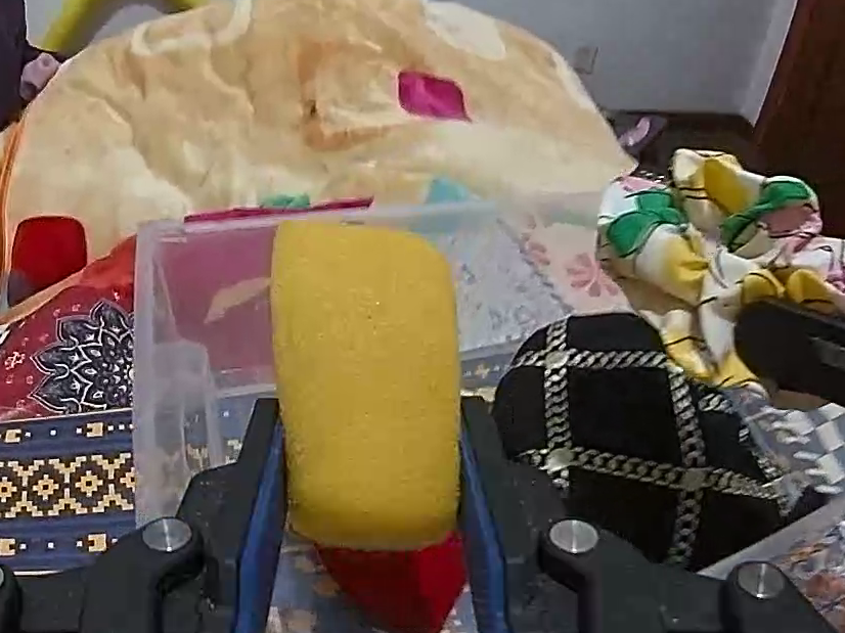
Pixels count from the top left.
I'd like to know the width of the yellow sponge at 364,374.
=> 3.3 centimeters
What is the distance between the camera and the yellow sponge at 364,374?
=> 11.0 centimeters
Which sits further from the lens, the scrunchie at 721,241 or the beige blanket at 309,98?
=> the beige blanket
